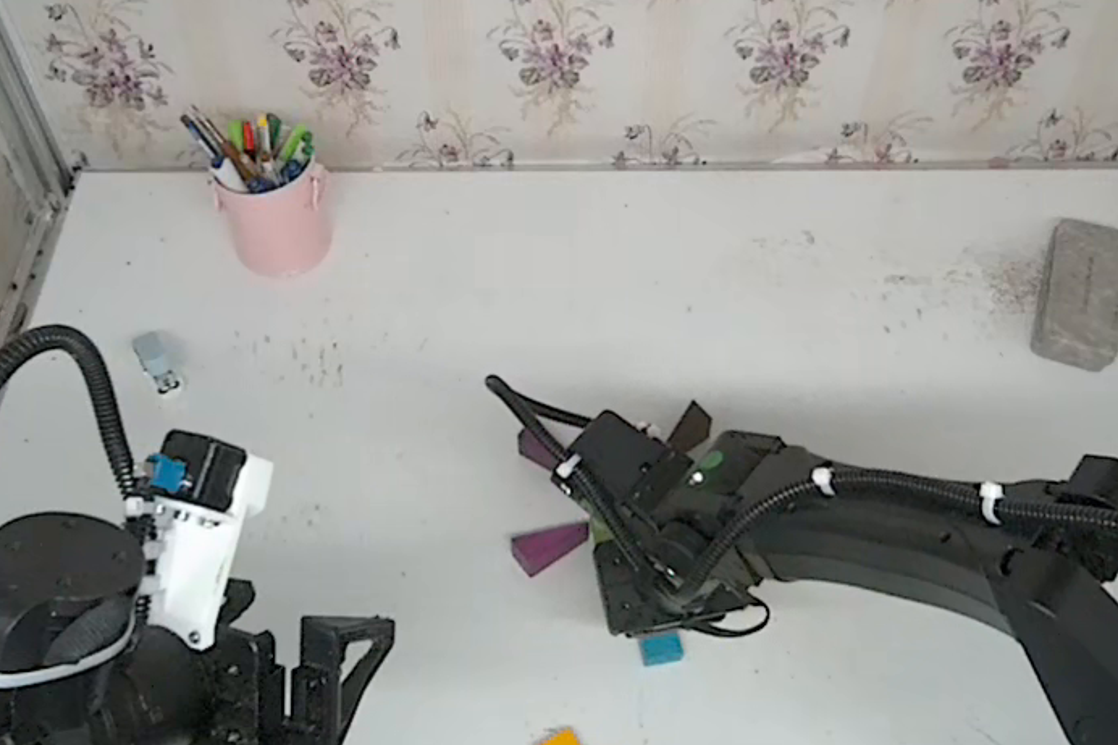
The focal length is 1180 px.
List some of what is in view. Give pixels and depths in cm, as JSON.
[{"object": "grey board eraser", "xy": [1083, 277], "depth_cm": 110.4}, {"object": "pink pen holder cup", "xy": [277, 246], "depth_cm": 112.9}]
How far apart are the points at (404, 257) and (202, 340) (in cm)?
20.3
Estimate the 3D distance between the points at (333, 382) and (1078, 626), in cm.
71.8
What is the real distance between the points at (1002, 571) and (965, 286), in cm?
66.3
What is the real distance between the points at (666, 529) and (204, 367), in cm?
55.4
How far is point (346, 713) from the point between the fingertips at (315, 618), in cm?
7.8
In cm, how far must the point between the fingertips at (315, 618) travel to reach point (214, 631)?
10.8
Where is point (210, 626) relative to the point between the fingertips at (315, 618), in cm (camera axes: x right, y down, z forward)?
-2.3, -2.5, -10.3
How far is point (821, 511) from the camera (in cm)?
60.8
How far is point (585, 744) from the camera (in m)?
0.857
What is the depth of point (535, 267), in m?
1.130
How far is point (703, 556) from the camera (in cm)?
66.2
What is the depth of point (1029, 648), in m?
0.504
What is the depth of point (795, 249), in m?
1.164
